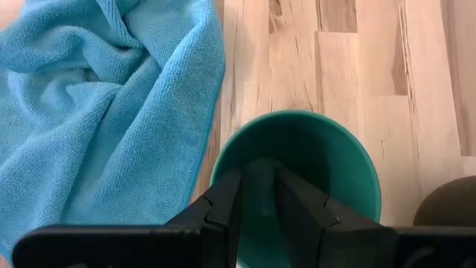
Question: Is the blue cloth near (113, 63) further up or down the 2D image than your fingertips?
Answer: up

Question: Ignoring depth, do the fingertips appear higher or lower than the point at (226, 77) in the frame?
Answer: lower

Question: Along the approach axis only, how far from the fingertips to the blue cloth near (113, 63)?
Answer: about 10.9 centimetres

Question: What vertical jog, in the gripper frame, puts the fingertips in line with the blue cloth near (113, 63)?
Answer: up: 4.4 centimetres

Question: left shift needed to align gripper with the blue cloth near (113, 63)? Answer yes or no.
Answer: yes

